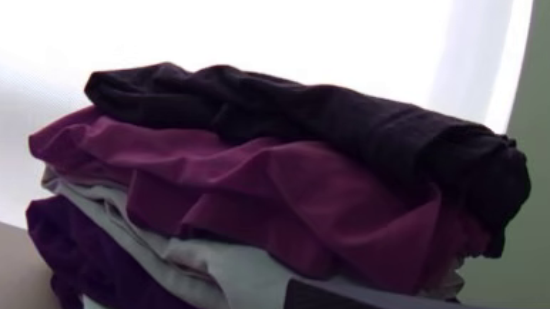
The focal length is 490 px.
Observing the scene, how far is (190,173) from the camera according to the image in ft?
0.91

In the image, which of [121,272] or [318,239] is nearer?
[318,239]

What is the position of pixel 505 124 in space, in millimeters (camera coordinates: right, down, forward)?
(383, -49, 740)

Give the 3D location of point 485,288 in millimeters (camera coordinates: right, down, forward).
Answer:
(378, 221, 776)

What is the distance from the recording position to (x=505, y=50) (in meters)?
0.75

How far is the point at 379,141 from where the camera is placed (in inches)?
9.55

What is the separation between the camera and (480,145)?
248 mm

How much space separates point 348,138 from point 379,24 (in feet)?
1.53

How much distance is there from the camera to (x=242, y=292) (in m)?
0.23

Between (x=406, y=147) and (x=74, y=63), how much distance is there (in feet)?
1.56

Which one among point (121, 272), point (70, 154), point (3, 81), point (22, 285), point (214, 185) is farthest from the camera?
point (3, 81)

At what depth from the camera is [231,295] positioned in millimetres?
231

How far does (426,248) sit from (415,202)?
0.084ft

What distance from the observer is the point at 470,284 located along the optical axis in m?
0.76

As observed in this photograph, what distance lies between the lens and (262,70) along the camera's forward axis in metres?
0.64

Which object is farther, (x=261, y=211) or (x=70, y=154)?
(x=70, y=154)

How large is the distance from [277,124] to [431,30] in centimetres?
49.6

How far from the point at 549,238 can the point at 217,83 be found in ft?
2.49

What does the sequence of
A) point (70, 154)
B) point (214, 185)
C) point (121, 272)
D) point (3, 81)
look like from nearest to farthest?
point (214, 185)
point (121, 272)
point (70, 154)
point (3, 81)

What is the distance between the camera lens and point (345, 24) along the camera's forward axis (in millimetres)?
661

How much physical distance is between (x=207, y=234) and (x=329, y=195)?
76 millimetres

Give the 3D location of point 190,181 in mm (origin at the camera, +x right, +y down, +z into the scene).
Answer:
(-48, 15, 274)

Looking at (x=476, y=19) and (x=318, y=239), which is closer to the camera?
(x=318, y=239)
